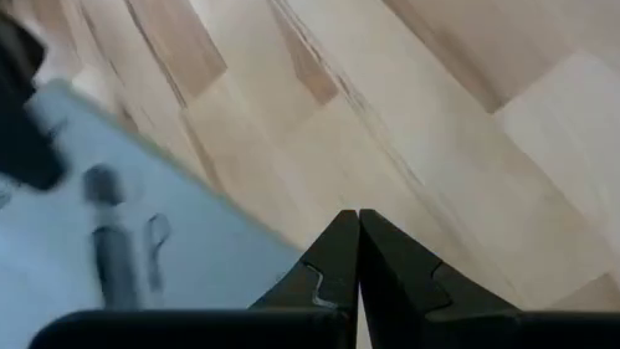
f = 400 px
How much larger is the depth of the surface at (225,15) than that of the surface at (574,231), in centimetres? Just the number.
11.3
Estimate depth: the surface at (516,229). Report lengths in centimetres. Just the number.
15.4
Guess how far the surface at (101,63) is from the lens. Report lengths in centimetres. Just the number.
31.0
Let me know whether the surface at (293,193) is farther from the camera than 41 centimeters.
no
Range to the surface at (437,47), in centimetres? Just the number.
18.4
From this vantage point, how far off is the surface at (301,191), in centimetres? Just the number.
20.4
